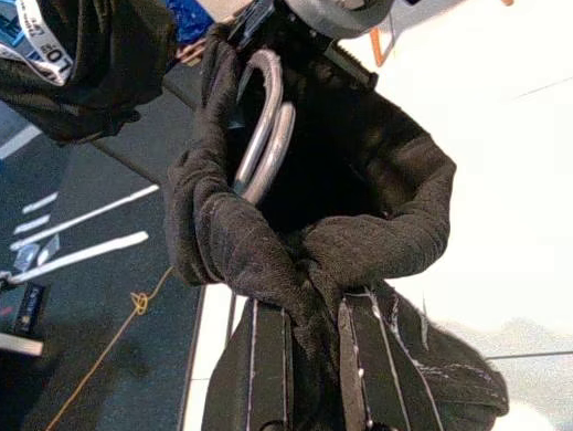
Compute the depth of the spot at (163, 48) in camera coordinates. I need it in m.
around 0.693 m
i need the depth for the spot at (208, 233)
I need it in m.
around 0.105 m
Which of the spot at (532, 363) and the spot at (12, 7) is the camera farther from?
the spot at (532, 363)
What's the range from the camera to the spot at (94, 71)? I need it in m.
around 0.652 m
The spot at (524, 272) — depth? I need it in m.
around 0.853 m
